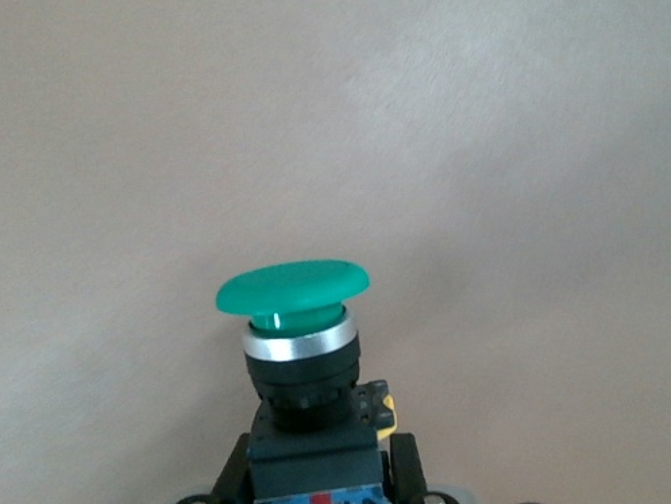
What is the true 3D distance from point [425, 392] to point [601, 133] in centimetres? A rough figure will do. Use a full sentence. Measured point to point, point [425, 392] and point [601, 133] are 15 cm apart.
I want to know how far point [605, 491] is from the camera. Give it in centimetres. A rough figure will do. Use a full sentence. The distance between the lens and point [605, 491] is 25 cm.
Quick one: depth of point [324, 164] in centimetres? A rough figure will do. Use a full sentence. The depth of point [324, 164] is 24 cm.
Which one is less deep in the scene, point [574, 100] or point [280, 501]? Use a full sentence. From the camera's viewpoint, the closer of point [574, 100] and point [280, 501] is point [280, 501].
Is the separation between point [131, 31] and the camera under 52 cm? Yep.
